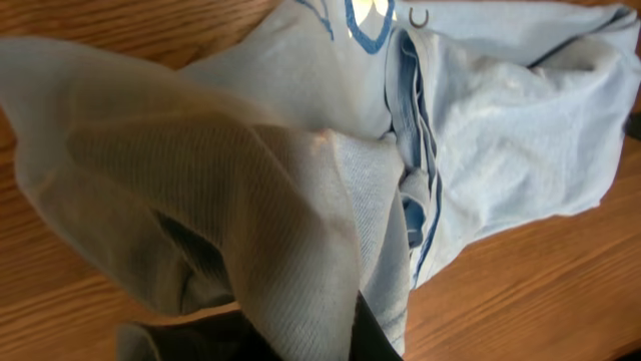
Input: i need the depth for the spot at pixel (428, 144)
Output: Approximately 22.5 centimeters.
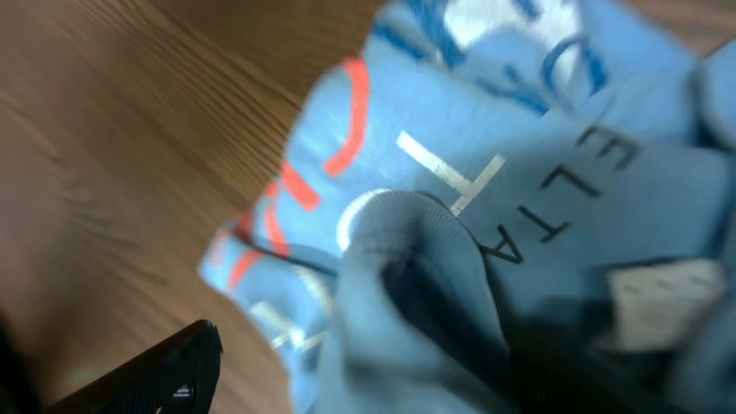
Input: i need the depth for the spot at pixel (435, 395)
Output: Approximately 8.4 centimeters.
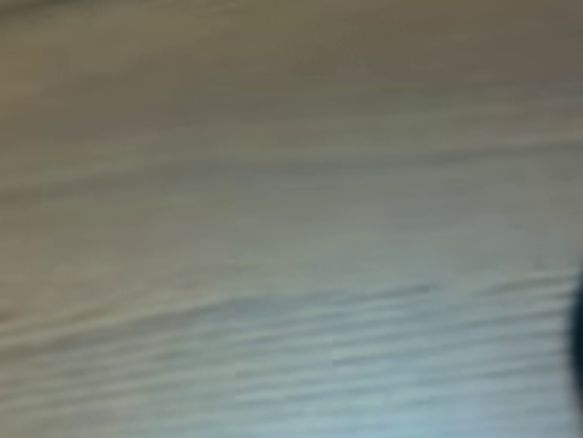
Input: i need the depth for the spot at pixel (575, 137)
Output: Approximately 65.3 centimeters.
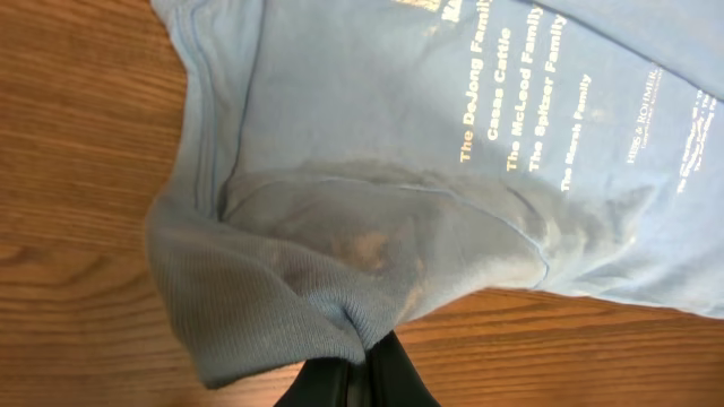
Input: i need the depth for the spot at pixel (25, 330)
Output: Approximately 21.7 centimeters.
